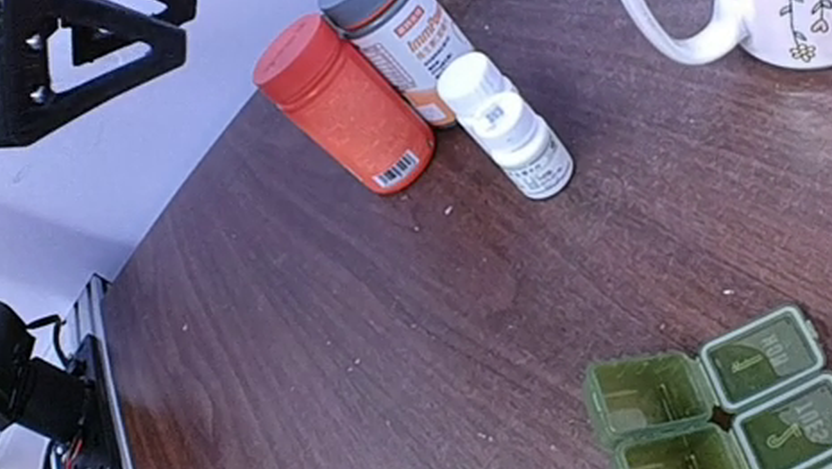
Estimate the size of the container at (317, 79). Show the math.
True size ≈ 11.3 cm
Opposite edges: (276, 40), (419, 174)
Size in pixels = √((419 - 276)² + (174 - 40)²) = 196 px
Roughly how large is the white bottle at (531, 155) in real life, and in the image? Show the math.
True size ≈ 5.5 cm
Opposite edges: (486, 102), (561, 189)
Size in pixels = √((561 - 486)² + (189 - 102)²) = 115 px
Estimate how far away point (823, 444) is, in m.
0.16
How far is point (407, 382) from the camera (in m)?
0.28
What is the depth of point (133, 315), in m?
0.48
